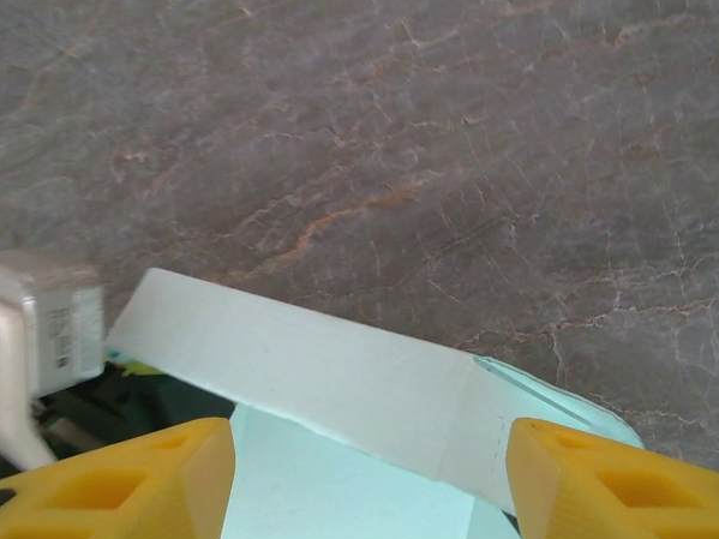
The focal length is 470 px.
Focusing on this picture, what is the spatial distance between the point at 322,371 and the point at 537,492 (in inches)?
3.47

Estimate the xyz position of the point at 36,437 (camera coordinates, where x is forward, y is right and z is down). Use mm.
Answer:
(160, -109, 57)

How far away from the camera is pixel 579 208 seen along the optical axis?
0.810 ft

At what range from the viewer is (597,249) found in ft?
0.789

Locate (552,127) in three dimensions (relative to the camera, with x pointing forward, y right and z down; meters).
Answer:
(0.259, 0.109, -0.080)

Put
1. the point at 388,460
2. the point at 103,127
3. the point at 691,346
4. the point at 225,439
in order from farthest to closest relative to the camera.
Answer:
the point at 103,127, the point at 691,346, the point at 388,460, the point at 225,439

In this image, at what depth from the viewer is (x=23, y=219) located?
40.1cm

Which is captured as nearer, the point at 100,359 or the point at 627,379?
the point at 100,359

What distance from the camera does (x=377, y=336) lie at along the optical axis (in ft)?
0.515

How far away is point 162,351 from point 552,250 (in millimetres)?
195

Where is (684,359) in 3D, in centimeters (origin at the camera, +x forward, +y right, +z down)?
(21.8, 15.5, 4.3)

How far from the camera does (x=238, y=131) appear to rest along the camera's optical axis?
0.337m

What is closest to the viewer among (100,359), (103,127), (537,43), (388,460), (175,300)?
(388,460)

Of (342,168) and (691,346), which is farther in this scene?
(342,168)

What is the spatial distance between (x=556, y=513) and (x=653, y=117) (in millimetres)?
242

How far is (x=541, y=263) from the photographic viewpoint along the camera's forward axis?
249 mm

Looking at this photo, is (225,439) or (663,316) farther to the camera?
(663,316)

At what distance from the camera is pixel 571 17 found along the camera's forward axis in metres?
0.267

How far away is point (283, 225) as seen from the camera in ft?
1.014

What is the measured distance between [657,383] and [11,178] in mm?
510

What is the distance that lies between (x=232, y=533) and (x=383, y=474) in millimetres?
103

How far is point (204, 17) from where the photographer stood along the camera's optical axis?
370mm

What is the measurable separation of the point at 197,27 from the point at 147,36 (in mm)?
52
